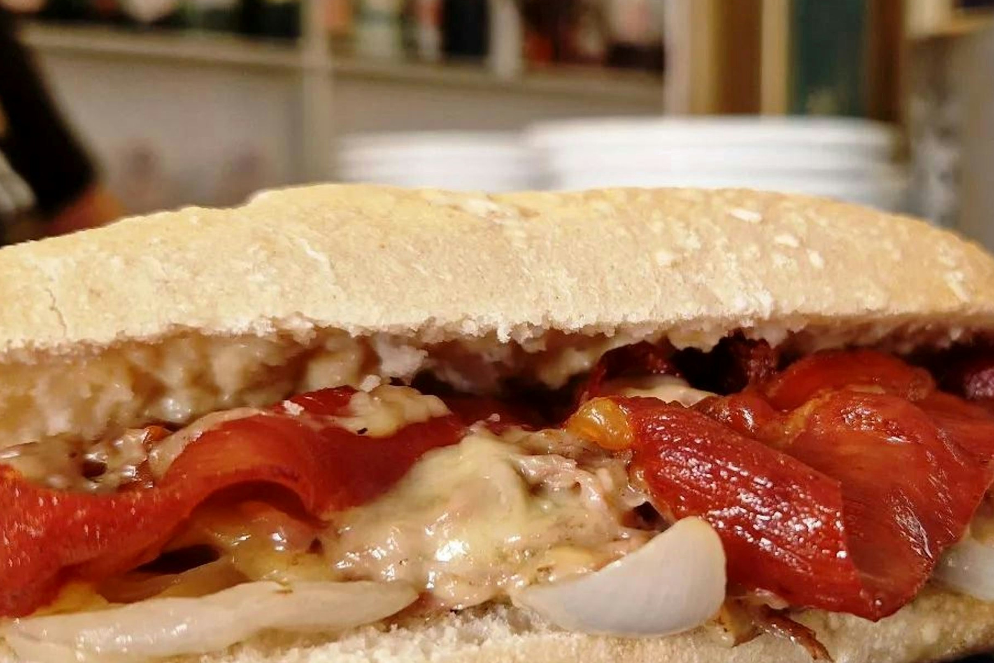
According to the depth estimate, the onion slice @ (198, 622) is 0.19 m from the camera.
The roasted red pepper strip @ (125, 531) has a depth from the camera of 0.19 m.
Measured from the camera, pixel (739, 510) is 0.20 m away.
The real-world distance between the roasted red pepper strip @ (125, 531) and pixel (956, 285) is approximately 0.14 m.
